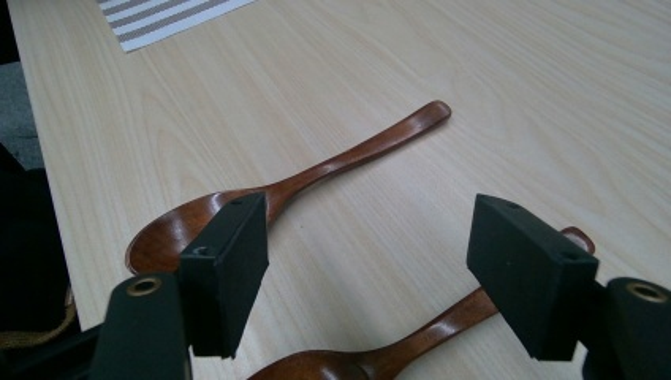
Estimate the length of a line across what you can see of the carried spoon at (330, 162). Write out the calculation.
True size ≈ 18.3 cm
Edges: (127, 262), (447, 105)
Apparent size = √((447 - 127)² + (262 - 105)²) = 356 px
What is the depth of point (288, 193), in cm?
17.1
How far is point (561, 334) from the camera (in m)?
0.07
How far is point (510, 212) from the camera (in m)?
0.09
